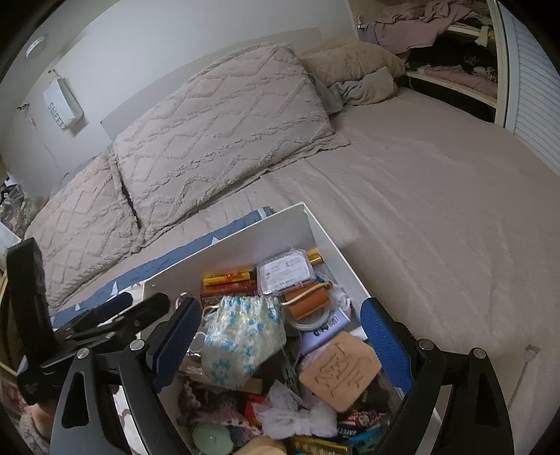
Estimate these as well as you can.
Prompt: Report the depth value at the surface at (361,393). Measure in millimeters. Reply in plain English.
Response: Looking through the camera, the surface at (361,393) is about 160 millimeters away.

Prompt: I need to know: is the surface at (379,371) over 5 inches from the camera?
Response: yep

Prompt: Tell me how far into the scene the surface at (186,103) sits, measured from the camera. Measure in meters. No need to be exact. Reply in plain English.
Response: Seen from the camera, the surface at (186,103) lies at a depth of 0.49 meters.

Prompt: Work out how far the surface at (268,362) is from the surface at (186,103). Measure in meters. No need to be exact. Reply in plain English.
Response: distance from the surface at (268,362) to the surface at (186,103) is roughly 0.65 meters

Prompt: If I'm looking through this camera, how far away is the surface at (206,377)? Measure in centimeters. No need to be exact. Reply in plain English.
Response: The range from the camera to the surface at (206,377) is 20 centimeters.

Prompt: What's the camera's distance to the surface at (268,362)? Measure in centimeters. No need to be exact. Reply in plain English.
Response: The estimated depth of the surface at (268,362) from the camera is 22 centimeters.

